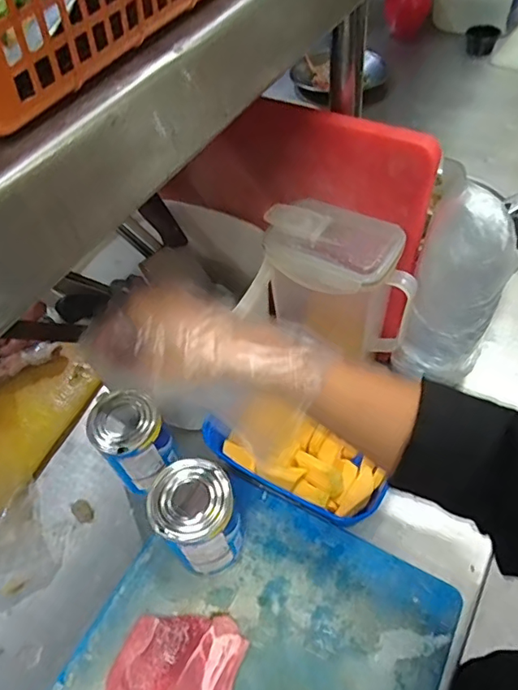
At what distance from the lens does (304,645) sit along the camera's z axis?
464 mm

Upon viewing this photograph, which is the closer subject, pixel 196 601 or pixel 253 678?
pixel 253 678

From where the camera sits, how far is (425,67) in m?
1.05

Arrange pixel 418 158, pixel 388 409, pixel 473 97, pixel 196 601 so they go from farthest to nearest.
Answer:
pixel 473 97 → pixel 196 601 → pixel 418 158 → pixel 388 409

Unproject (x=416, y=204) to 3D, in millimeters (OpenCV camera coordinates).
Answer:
(146, -130, 475)

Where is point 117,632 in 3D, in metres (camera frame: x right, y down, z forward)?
(-0.134, 0.271, 0.484)

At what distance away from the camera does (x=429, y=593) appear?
0.48m

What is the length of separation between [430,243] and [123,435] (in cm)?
34.8

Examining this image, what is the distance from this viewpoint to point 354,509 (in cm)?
53.1

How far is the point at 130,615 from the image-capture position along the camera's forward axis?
1.614 feet

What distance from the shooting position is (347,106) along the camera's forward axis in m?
0.50

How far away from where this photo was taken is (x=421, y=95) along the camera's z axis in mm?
1039

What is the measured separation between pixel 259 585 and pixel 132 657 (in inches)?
5.02

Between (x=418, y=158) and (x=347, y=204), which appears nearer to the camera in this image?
(x=418, y=158)

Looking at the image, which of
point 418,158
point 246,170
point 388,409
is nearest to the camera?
point 388,409

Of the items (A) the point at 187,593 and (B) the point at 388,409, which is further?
(A) the point at 187,593

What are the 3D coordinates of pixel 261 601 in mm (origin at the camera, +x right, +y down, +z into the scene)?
(3, 244, 489)

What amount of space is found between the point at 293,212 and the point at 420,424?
0.863 feet

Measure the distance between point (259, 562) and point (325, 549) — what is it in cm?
6.7

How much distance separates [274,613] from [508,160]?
2.689 ft

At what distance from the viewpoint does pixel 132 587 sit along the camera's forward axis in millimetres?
505

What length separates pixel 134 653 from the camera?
0.45m

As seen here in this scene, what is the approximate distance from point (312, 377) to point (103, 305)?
27.3 centimetres
